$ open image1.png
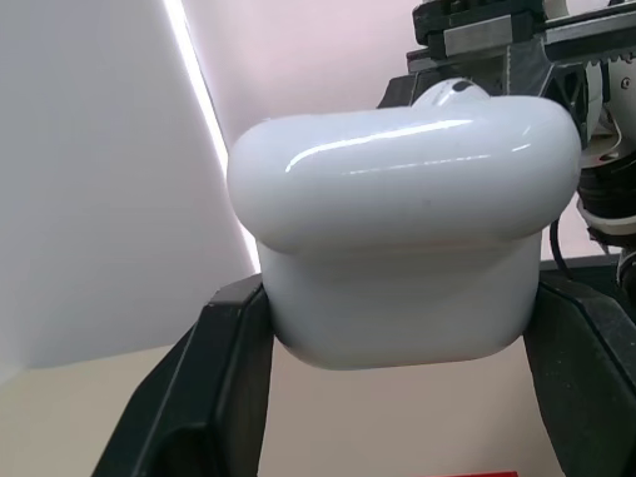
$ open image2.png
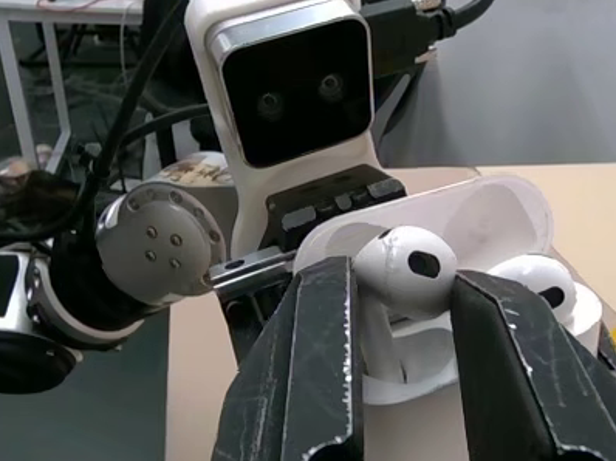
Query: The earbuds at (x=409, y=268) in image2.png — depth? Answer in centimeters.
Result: Around 9.5 centimetres
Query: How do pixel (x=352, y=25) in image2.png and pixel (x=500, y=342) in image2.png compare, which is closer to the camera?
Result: Pixel (x=500, y=342) in image2.png
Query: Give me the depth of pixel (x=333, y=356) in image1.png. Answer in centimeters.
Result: Around 9.2 centimetres
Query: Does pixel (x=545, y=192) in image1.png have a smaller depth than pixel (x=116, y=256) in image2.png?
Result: Yes
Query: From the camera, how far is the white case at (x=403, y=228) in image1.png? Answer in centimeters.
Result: Around 7.1 centimetres
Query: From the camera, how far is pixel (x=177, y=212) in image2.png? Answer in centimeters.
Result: Around 26.0 centimetres
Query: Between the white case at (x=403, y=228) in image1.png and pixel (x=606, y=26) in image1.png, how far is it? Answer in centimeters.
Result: Around 8.7 centimetres
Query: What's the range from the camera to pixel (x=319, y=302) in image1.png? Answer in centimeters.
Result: Around 8.6 centimetres
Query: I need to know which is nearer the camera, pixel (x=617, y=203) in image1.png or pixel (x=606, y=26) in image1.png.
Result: Pixel (x=606, y=26) in image1.png
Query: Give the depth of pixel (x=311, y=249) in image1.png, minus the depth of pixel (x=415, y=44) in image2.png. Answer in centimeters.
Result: -9.9 centimetres
